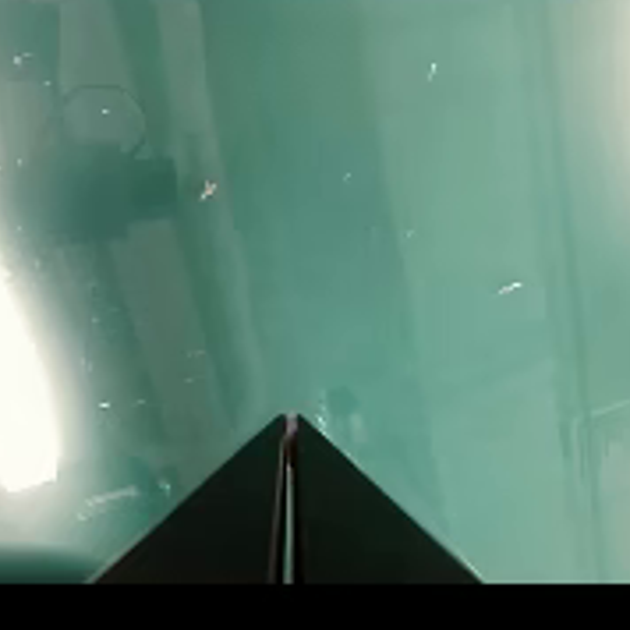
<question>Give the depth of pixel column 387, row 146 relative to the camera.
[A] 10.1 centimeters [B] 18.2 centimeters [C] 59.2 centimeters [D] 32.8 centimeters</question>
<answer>[D] 32.8 centimeters</answer>
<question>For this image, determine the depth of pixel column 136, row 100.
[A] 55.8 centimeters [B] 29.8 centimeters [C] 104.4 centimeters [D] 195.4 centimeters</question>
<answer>[B] 29.8 centimeters</answer>
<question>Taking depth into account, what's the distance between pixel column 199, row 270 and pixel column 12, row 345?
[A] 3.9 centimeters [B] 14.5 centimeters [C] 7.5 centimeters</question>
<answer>[C] 7.5 centimeters</answer>
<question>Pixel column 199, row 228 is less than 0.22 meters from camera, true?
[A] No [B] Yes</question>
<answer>[A] No</answer>
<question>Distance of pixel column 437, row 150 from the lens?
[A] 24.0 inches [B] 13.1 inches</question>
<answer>[B] 13.1 inches</answer>
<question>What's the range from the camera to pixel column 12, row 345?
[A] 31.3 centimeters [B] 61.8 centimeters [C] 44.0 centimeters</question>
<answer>[A] 31.3 centimeters</answer>
